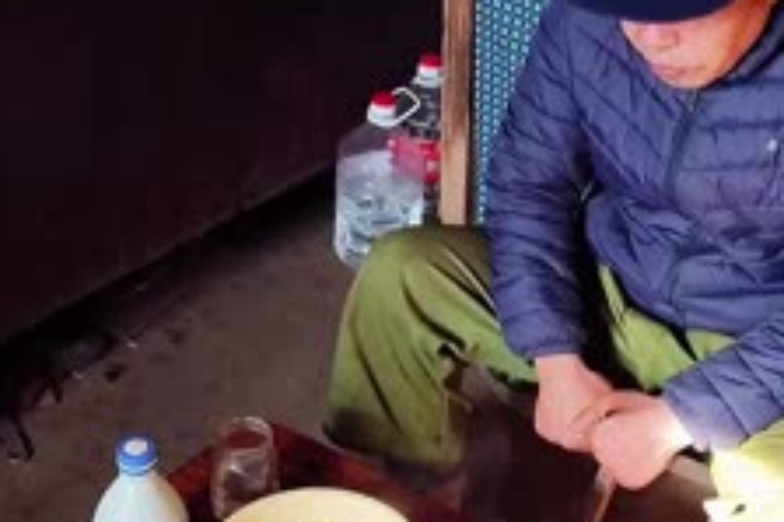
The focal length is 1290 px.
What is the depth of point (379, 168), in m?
2.717
